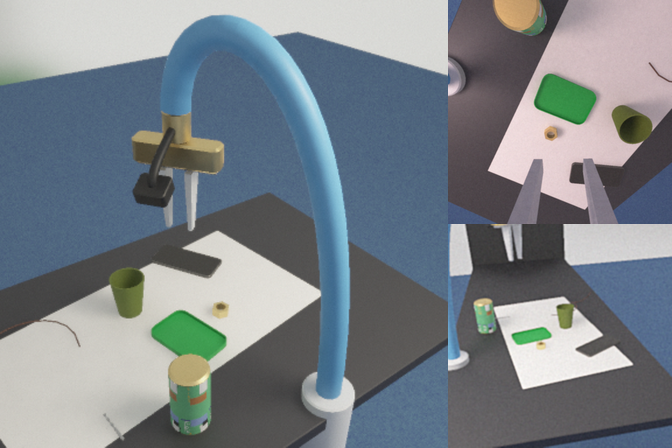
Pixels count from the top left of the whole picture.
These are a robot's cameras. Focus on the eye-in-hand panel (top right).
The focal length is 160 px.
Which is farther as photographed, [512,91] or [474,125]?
[474,125]

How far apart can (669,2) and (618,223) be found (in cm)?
217.8

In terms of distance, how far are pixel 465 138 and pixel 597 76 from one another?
0.387 metres

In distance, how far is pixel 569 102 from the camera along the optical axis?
40.1cm

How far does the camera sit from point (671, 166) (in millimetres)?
1549

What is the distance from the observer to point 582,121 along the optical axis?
420 millimetres

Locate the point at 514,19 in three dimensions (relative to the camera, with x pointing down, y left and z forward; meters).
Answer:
(-0.132, 0.065, 0.231)

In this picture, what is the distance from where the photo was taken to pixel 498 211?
1.816 feet

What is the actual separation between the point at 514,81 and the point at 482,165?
0.277 metres

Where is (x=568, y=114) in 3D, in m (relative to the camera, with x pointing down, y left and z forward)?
(0.006, -0.021, 0.413)

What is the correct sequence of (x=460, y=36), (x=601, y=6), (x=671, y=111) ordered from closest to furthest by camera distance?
(x=601, y=6), (x=460, y=36), (x=671, y=111)

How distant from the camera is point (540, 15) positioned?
253 mm

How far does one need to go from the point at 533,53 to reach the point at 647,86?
0.279 metres

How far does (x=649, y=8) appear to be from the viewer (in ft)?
1.079

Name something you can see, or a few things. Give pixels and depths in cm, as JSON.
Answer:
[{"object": "nut", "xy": [549, 136], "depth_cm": 43.2}, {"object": "can", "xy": [521, 15], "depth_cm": 22.9}, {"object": "phone", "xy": [604, 171], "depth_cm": 47.5}, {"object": "cup", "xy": [632, 125], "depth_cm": 39.2}, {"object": "tray", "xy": [564, 99], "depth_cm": 39.9}]

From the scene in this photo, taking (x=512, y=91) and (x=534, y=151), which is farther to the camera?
(x=534, y=151)

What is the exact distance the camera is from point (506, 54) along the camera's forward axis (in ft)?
1.196

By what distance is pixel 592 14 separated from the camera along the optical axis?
33.4cm
